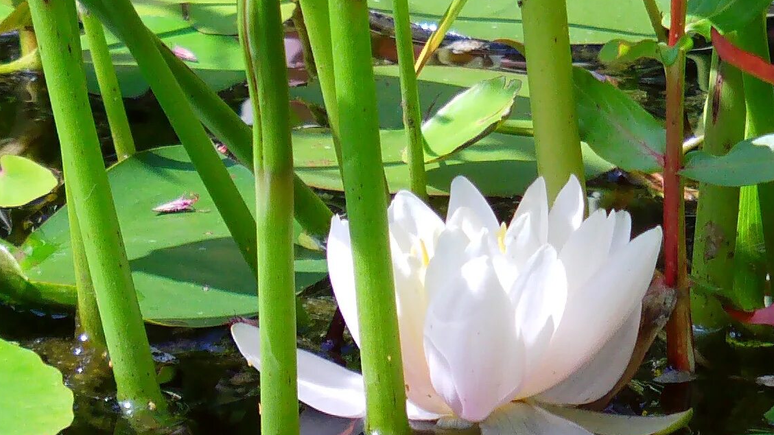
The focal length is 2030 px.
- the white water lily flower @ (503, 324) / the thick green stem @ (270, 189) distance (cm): 8.3
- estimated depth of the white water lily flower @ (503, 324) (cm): 57.8
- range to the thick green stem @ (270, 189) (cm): 53.3
